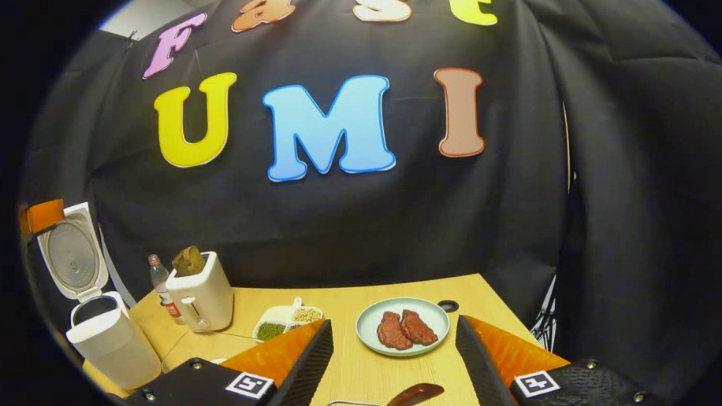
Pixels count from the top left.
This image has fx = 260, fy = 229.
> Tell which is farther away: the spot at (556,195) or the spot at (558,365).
the spot at (556,195)
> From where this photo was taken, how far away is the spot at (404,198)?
695mm
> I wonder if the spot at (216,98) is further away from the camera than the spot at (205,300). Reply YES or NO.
YES
